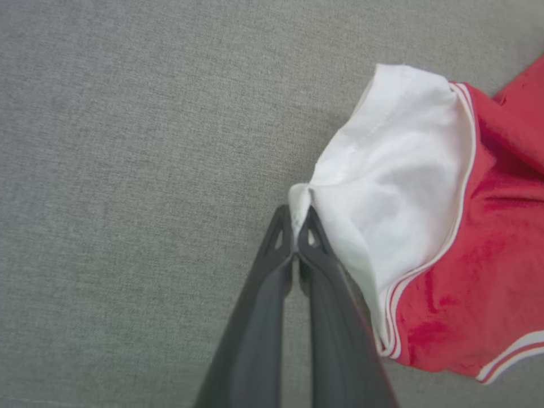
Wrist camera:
Input: Which is nearer to the camera, would you say: the white sleeve at [392, 170] or point [233, 93]? Use a full sentence.
Output: Of the white sleeve at [392, 170] and point [233, 93], nearest the camera position is the white sleeve at [392, 170].
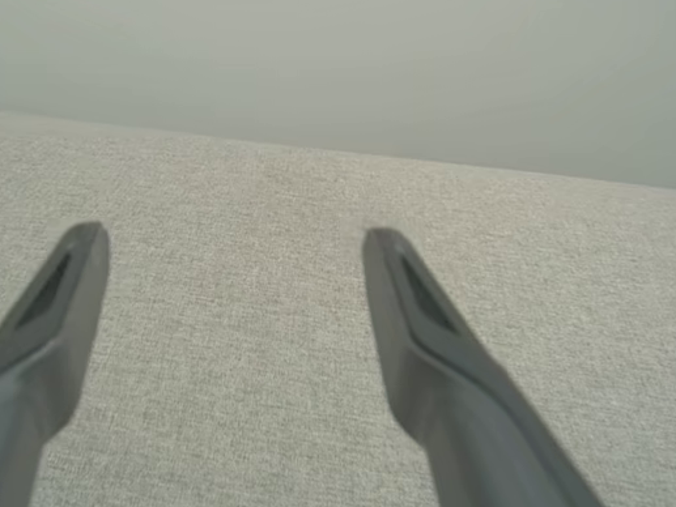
Input: Which is nearer to the camera, would you say: point [645, 256] or point [531, 490]? Use a full sentence.
Output: Of point [645, 256] and point [531, 490], nearest the camera position is point [531, 490].
